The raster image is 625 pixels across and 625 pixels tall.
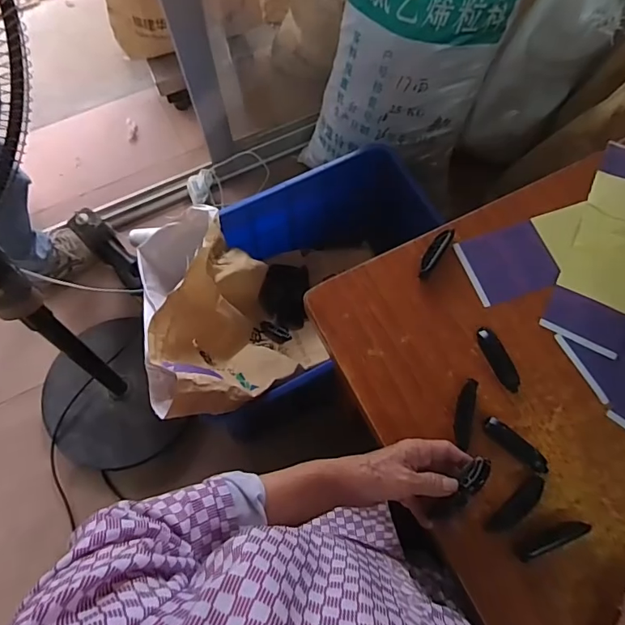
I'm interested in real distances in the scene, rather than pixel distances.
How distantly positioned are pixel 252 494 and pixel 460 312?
32.8cm

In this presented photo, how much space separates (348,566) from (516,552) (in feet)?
0.761

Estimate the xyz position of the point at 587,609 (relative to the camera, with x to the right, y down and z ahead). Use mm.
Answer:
(271, 293, 469)

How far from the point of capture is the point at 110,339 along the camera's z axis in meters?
1.166

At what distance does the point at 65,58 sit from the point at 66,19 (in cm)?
18.9

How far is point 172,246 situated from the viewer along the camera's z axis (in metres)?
0.932

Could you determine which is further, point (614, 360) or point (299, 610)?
point (614, 360)

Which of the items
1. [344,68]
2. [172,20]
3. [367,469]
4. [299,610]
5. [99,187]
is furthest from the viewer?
[99,187]

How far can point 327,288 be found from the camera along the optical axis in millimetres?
600

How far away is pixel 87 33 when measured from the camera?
1583 millimetres

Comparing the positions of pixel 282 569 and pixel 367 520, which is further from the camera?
pixel 367 520

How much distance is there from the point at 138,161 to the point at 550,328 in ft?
4.184

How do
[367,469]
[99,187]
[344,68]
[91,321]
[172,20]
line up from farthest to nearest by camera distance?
[99,187]
[91,321]
[344,68]
[172,20]
[367,469]

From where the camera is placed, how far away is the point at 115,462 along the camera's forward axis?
107.1cm

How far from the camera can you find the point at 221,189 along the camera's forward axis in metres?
1.304

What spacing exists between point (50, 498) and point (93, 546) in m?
0.886

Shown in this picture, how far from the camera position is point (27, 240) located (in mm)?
1039

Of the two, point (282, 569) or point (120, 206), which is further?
point (120, 206)

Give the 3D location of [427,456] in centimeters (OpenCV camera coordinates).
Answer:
(11.7, 14.7, 48.6)

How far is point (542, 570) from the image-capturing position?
477 mm

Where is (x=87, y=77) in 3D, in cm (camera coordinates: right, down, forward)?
(-70.5, -73.5, 148.8)

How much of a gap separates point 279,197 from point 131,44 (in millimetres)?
721

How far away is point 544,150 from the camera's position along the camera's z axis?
107.0cm
